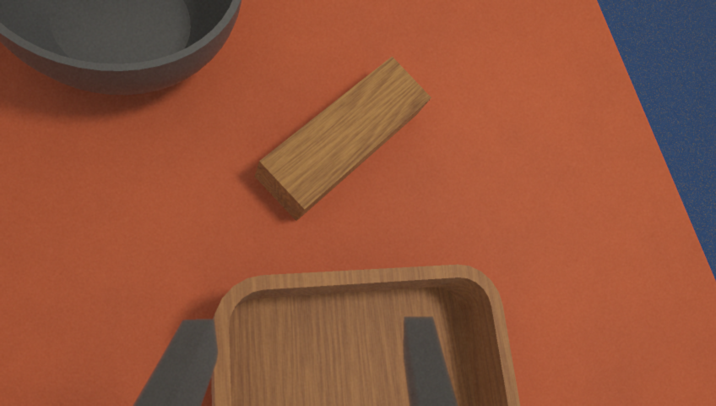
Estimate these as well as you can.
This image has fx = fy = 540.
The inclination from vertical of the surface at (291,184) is 90°.
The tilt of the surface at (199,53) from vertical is 0°.
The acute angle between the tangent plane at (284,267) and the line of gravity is 90°.
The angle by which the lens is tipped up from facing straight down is 24°.
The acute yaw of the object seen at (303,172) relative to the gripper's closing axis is 45°.
